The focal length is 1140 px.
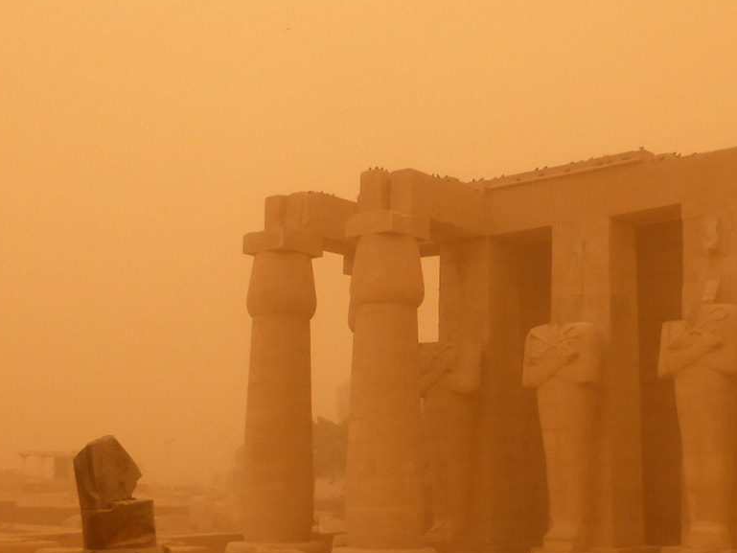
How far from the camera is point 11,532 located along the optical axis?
17.9 metres

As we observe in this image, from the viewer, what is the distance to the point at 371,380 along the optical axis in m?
13.9

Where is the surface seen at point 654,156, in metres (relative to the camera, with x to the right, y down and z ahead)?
(3.73, -1.56, 14.66)

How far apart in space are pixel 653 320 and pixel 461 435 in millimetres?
3746

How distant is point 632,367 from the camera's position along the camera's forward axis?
47.8 ft

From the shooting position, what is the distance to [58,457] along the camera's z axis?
38.4 meters

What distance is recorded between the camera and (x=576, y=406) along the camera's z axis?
44.7 ft

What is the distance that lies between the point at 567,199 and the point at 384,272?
9.80 feet

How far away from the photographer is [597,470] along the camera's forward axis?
14.1m

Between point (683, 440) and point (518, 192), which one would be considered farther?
point (518, 192)

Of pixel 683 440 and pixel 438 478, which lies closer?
pixel 683 440

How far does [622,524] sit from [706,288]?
10.4ft

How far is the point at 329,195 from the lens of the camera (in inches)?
620

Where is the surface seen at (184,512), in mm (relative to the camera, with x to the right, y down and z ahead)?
(-3964, 5121, 24810)

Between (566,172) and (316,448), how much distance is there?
28899mm

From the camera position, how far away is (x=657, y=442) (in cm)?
1627

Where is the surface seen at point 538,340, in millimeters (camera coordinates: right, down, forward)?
(2100, 795, 13905)

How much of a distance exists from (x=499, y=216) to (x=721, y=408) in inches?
184

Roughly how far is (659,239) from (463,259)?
3.08 meters

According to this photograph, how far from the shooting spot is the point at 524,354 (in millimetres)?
14955

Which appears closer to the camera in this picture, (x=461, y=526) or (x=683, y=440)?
(x=683, y=440)
